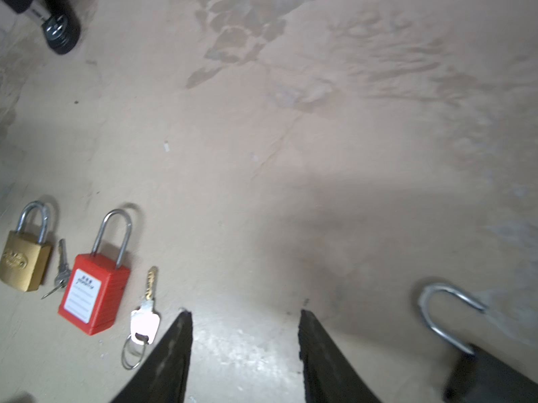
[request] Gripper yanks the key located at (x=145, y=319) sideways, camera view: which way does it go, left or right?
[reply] right
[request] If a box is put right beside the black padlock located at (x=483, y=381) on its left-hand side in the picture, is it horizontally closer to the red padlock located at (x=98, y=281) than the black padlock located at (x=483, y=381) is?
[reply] yes
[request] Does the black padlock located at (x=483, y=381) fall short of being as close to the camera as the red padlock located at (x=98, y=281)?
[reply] no
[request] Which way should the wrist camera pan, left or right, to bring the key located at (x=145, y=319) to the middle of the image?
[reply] left
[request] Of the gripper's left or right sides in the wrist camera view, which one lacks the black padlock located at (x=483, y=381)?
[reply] left
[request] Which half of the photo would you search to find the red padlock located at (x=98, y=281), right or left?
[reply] left
